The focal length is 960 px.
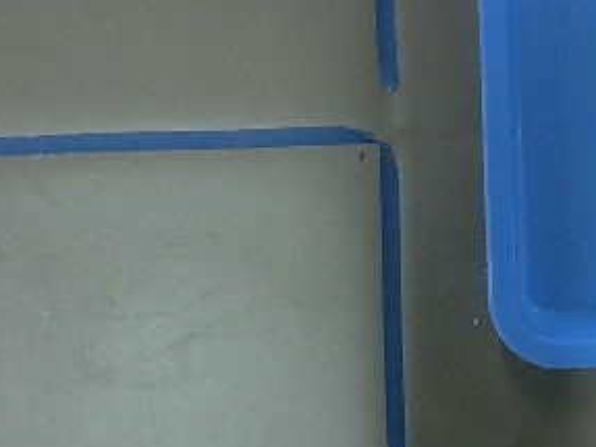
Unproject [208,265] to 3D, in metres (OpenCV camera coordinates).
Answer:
(-0.048, 0.022, 0.522)

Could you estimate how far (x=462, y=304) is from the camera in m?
0.516

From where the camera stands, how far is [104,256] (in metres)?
0.525

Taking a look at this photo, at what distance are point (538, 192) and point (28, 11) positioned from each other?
0.945 feet

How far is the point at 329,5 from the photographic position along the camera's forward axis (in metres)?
0.509

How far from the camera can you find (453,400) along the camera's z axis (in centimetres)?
52.0

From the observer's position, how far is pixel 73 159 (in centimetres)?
52.2

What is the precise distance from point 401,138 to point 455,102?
0.034 meters

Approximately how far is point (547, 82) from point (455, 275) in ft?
0.376

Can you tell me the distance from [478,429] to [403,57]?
0.675 feet

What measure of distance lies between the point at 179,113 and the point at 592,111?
0.725ft

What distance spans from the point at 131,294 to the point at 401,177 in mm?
158

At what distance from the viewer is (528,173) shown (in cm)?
51.1

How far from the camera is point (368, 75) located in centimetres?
51.1

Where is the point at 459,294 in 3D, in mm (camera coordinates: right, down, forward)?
(88, 38, 516)

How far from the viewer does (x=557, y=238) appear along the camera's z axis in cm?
51.2

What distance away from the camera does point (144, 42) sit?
516 millimetres

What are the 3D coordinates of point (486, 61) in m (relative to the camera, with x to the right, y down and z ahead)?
(0.095, -0.081, 0.478)
